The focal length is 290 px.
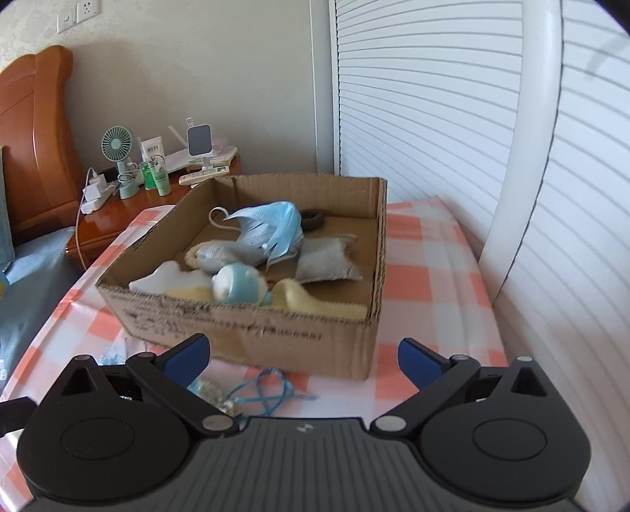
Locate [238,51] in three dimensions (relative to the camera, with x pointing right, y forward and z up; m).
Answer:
(-0.211, 0.713, 0.685)

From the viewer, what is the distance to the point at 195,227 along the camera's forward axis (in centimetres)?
38.5

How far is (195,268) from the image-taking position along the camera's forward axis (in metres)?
0.319

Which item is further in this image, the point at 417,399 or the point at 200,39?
the point at 200,39

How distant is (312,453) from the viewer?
0.047 metres

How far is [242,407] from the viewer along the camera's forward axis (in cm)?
21.7

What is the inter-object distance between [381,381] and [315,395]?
2.21 inches

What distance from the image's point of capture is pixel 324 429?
0.054 metres

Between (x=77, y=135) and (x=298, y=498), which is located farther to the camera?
(x=77, y=135)

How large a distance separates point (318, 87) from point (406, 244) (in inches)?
29.20

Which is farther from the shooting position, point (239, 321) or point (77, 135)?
point (77, 135)

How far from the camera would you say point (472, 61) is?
10.88 inches

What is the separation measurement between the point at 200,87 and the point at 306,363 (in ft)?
2.991

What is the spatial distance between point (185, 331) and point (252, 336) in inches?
2.56

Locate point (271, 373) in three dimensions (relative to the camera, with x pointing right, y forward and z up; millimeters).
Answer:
(-29, 241, -89)

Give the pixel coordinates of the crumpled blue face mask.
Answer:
(272, 233)

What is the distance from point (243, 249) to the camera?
0.296 m

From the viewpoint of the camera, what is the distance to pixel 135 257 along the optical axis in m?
0.279
